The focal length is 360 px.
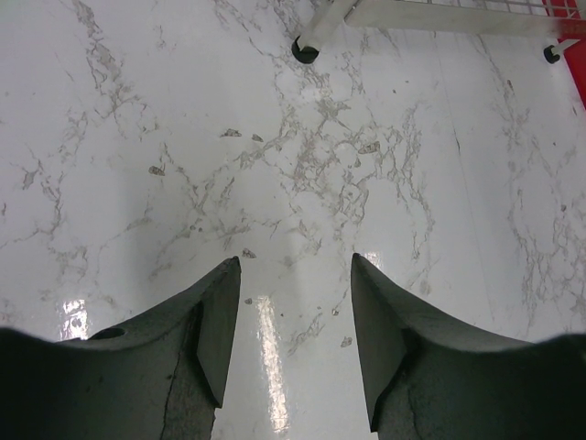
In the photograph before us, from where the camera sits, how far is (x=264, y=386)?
0.815 ft

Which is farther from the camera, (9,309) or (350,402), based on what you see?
(350,402)

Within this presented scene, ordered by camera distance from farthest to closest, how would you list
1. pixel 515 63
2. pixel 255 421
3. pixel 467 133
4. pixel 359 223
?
1. pixel 515 63
2. pixel 467 133
3. pixel 359 223
4. pixel 255 421

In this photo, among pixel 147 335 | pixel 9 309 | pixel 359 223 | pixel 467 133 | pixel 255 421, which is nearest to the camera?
pixel 147 335

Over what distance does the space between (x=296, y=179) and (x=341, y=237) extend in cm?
6.0

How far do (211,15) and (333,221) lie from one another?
19.0 centimetres

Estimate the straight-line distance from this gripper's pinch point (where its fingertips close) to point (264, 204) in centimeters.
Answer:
12.9

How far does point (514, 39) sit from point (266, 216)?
413 mm

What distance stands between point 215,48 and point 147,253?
0.165 m

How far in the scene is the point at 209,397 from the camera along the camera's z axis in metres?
0.098

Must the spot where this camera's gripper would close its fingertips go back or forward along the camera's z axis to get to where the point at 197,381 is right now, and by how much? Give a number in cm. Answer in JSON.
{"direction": "back", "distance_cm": 6.2}

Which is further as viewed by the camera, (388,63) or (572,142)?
(572,142)

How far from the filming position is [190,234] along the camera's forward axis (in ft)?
0.808

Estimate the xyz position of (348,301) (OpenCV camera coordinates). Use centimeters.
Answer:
(4.0, 6.4, 28.7)

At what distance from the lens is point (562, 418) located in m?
0.035

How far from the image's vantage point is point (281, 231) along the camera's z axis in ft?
0.899

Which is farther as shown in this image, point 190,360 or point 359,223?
point 359,223

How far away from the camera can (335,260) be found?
0.289m

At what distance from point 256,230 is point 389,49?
0.766 feet

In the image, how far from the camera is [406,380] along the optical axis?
73 millimetres

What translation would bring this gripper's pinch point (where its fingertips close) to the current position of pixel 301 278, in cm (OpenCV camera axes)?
(0.4, 2.5, 12.5)

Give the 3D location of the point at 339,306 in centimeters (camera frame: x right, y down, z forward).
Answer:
(3.2, 6.7, 28.3)

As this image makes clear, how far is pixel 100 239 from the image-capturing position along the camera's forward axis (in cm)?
22.3

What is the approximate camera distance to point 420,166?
0.345 metres

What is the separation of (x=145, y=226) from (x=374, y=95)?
233 millimetres

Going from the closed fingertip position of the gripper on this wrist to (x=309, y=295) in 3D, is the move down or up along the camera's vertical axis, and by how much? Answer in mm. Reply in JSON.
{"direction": "down", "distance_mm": 38}

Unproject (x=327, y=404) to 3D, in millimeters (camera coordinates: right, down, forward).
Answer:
(22, 136, 265)
